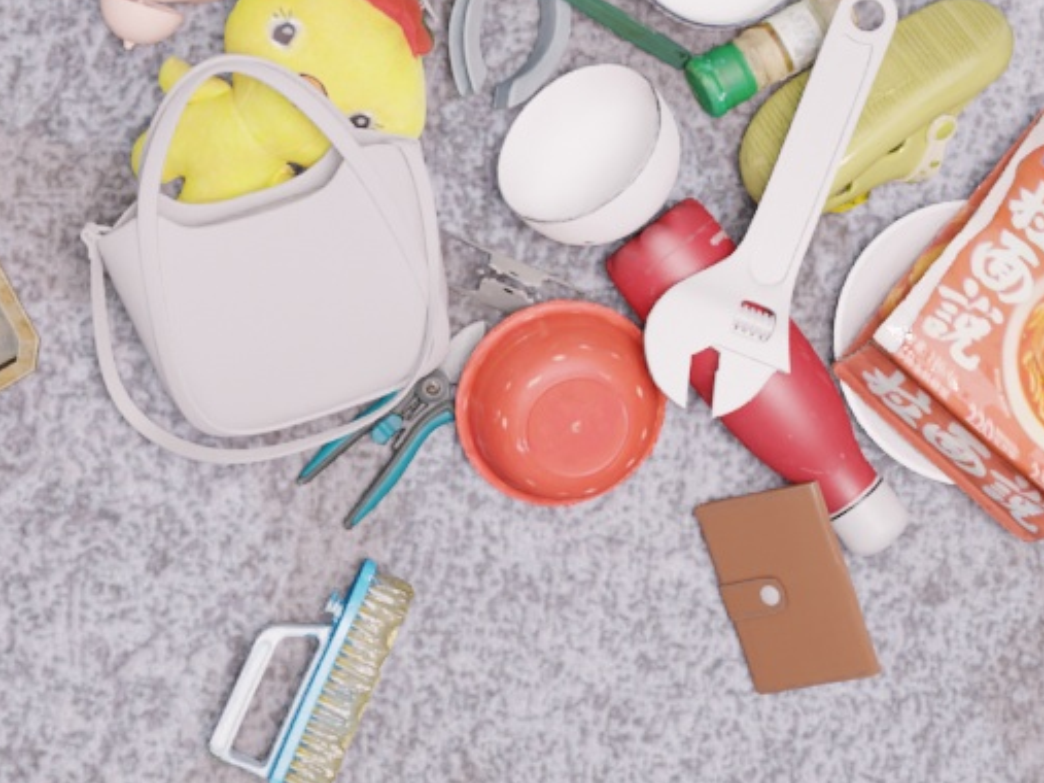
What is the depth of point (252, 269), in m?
1.028
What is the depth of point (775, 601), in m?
1.119
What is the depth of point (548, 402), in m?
1.099
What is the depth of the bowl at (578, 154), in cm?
114.4
